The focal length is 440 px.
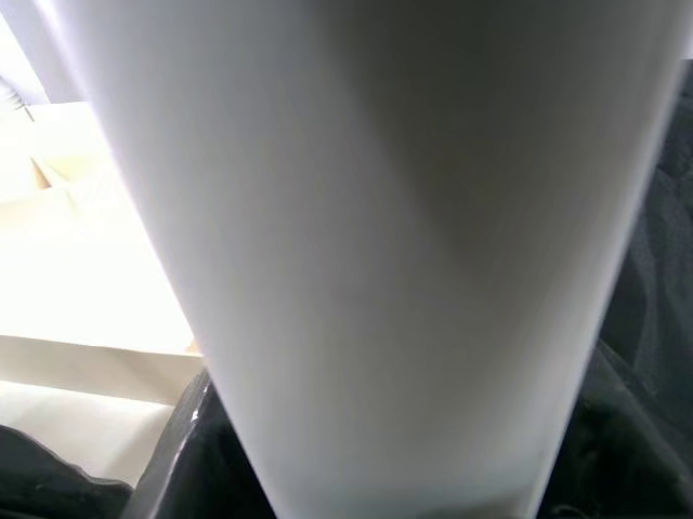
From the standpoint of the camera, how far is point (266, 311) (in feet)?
0.201

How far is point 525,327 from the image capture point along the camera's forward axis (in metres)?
0.061

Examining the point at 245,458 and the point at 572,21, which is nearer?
the point at 572,21

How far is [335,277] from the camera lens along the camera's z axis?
56mm

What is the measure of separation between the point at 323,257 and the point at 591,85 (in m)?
0.035

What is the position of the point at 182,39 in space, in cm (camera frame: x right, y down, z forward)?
(-1.6, -2.2, 4.3)

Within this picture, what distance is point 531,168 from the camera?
0.049m

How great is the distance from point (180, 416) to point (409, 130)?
2.07 inches

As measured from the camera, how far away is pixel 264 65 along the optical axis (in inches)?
1.74

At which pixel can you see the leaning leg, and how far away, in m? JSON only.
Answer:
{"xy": [357, 248], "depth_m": 0.053}

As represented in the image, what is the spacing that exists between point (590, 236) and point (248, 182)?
0.189 feet

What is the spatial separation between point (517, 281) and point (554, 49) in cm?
2.8

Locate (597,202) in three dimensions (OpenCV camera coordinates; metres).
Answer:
(0.035, -0.007, 0.061)

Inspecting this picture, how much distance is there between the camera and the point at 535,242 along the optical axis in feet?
0.179

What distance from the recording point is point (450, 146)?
0.154ft

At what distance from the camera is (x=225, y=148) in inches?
1.95
